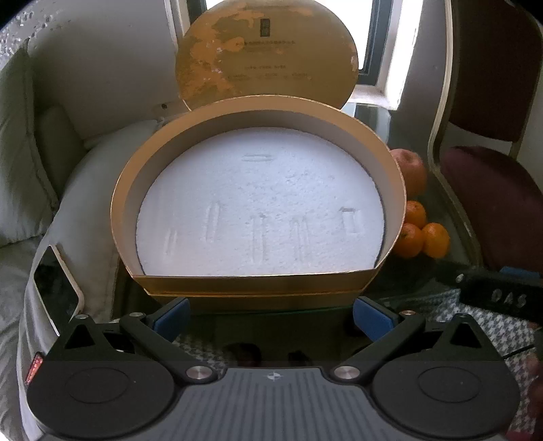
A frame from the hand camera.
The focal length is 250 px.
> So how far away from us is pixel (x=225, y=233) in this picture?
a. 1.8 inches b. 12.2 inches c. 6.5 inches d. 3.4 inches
b
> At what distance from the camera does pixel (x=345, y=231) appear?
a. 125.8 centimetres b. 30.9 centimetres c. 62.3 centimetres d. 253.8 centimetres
b
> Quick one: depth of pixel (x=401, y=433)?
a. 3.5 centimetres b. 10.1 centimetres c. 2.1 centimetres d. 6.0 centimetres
a
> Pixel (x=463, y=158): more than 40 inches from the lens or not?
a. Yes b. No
b
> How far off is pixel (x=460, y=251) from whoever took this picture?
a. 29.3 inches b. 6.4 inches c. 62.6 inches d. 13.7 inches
d
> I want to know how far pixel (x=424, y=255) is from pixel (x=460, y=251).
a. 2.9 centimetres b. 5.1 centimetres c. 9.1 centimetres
c
